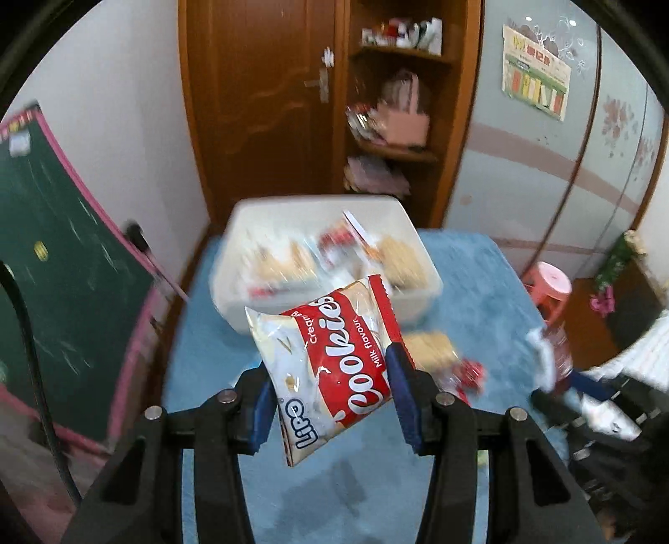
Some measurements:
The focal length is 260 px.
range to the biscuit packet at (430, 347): 32 centimeters
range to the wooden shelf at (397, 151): 87 centimeters
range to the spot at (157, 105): 78 centimeters
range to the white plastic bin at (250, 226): 49 centimeters
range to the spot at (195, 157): 129 centimeters
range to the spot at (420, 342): 33 centimeters
